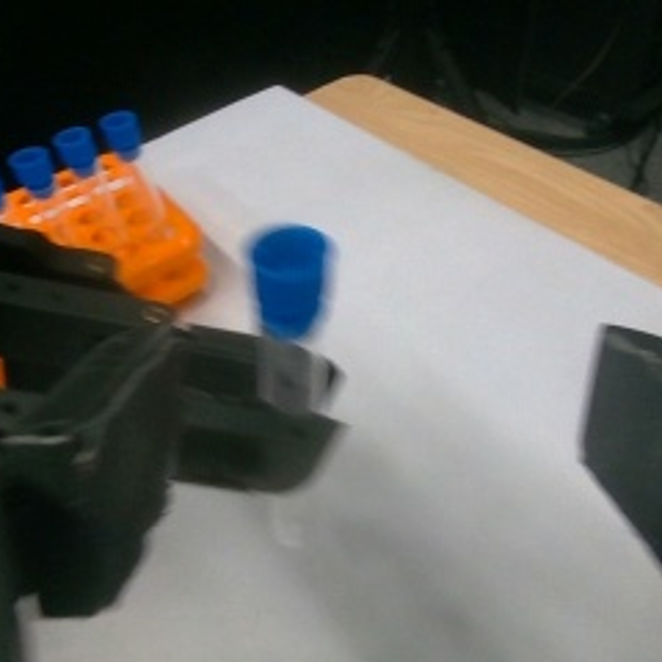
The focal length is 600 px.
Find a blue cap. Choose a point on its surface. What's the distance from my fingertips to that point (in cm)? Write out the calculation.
Where the fingertips would meet: pixel (369, 365), depth ≈ 11.2 cm
Blue cap: pixel (288, 252), depth ≈ 11.4 cm
Ahead = object depth - fingertip depth = 11.4 - 11.2 = 0.2 cm
Right of the fingertips ≈ -1.5 cm
Down from the fingertips ≈ -2.1 cm
Distance = sqrt(ahead^2 + right^2 + down^2) = sqrt(0.2^2 + (-1.5)^2 + (-2.1)^2) = 2.6 cm
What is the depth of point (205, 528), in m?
0.267
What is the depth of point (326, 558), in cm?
25.2
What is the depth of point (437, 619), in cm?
23.2
